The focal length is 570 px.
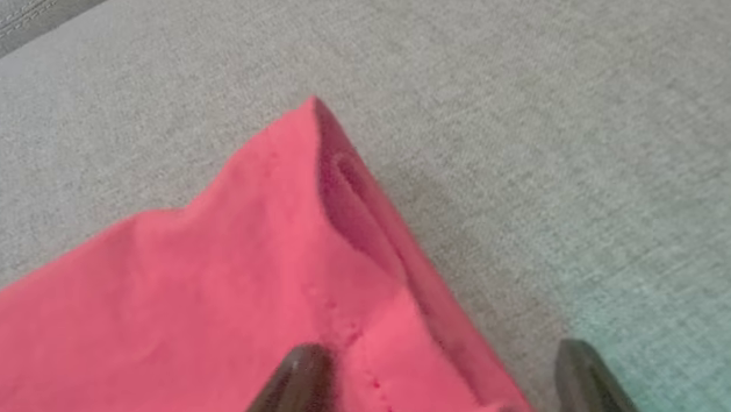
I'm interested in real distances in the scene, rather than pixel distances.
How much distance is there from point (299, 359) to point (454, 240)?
0.135 feet

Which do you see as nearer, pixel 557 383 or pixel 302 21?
pixel 557 383

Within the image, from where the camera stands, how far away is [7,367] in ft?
0.404

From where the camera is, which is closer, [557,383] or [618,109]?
[557,383]

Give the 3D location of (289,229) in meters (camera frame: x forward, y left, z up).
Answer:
(0.114, 0.014, -0.005)

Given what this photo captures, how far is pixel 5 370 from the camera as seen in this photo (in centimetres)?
12.3

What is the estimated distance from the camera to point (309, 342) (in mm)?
104

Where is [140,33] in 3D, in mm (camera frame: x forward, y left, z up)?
(235, 82, 62)

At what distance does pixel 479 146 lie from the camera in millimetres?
134

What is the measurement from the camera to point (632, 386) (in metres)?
0.088

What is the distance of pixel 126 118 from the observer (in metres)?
0.188

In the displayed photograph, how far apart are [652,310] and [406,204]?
0.186 feet

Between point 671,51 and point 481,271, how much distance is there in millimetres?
76

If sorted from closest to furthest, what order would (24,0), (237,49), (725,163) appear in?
(725,163), (237,49), (24,0)

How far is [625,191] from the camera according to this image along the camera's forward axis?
0.114 metres

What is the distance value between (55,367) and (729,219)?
0.137m

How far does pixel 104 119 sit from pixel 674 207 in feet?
0.539

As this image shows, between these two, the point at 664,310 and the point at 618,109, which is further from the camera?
the point at 618,109

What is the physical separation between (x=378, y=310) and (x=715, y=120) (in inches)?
3.30

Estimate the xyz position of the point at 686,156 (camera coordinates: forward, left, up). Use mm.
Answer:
(116, -66, 11)

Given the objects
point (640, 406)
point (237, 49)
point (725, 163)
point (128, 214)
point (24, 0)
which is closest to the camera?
point (640, 406)

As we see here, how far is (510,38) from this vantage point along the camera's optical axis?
0.519ft

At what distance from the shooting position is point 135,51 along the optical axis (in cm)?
22.2
